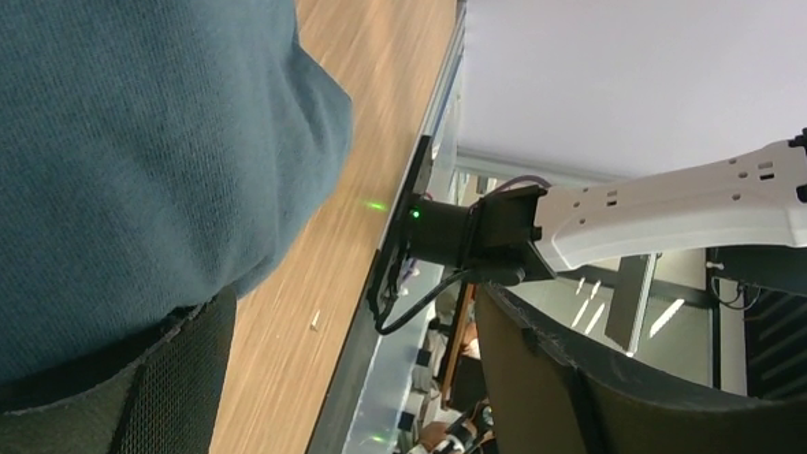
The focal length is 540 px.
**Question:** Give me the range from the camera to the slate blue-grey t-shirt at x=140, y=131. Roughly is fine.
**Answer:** The depth is 10 centimetres.

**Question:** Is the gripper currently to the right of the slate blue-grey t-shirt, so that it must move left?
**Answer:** Yes.

